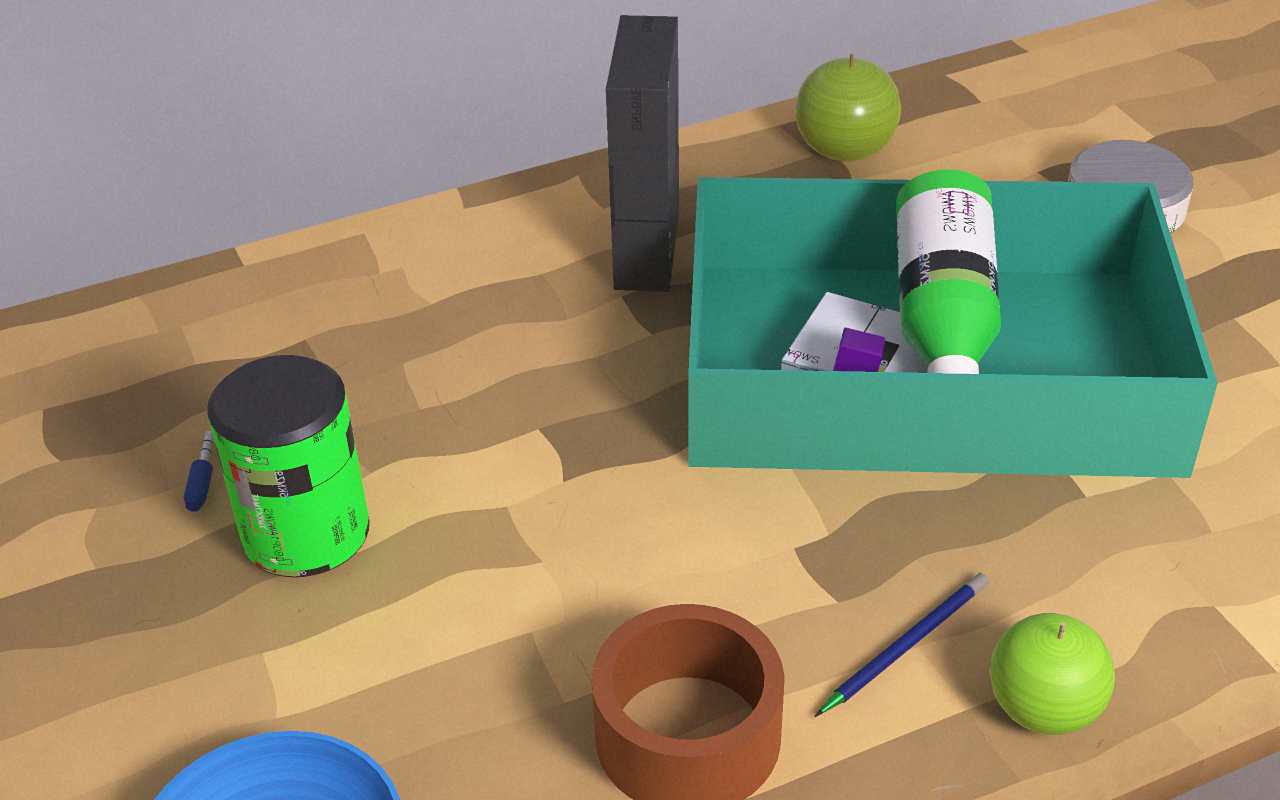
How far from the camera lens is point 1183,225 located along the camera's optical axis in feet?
3.833

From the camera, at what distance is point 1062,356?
1060 millimetres

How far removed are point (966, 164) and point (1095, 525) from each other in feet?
1.231

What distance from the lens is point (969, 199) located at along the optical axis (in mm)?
1013

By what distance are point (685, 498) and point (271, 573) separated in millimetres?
244

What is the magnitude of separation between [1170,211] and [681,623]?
1.693 ft

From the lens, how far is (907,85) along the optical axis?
131.7 cm

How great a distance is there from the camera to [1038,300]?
1.104 meters

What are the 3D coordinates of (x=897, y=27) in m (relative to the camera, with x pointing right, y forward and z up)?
(0.416, 2.648, 0.602)

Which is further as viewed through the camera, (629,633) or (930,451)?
(930,451)

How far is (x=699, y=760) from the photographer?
30.79 inches

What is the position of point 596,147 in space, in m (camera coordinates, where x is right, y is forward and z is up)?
(-0.064, 2.405, 0.370)

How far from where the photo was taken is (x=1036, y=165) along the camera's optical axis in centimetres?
122.8

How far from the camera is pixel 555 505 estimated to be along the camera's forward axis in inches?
38.32

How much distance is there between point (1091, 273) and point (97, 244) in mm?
1548

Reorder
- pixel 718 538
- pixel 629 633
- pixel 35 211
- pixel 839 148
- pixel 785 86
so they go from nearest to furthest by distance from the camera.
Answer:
1. pixel 629 633
2. pixel 718 538
3. pixel 839 148
4. pixel 35 211
5. pixel 785 86

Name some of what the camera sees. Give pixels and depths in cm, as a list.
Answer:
- pen (905, 642): 88.0 cm
- bottle (947, 269): 98.3 cm

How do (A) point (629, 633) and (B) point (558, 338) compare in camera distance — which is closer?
(A) point (629, 633)
